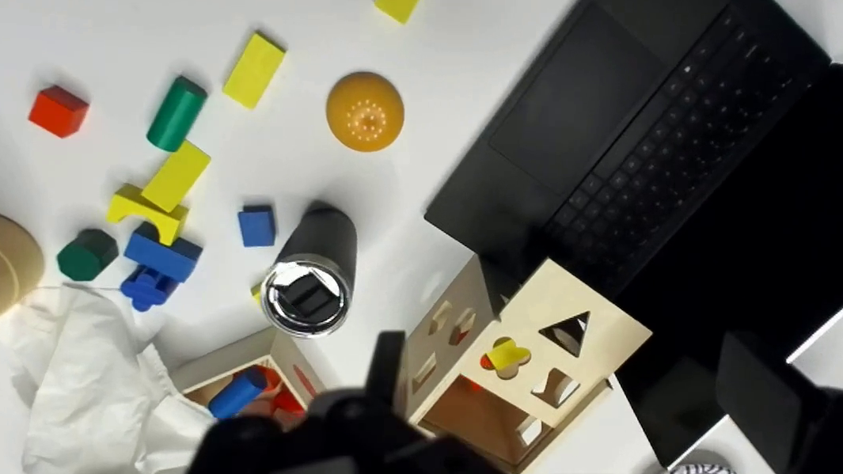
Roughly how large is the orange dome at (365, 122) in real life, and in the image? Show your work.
Real size ≈ 6.9 cm
Edge pixels: (365, 72), (365, 151)
Apparent size = 151 − 72 = 79 px
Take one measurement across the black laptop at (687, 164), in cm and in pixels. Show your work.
Real size ≈ 31.9 cm
Edge pixels: (557, 30), (832, 315)
Apparent size = √((832 − 557)² + (315 − 30)²) = 396 px
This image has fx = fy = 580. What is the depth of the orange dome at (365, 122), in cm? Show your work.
Distance from the camera = focal length × real size ÷ apparent size = 580 × 6.9 ÷ 79 = 50.7 cm
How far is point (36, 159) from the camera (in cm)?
53.5
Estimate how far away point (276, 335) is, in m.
0.620
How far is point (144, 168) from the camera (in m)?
0.546
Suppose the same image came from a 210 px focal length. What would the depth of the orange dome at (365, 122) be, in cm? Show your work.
Distance from the camera = focal length × real size ÷ apparent size = 210 × 6.9 ÷ 79 = 18.3 cm
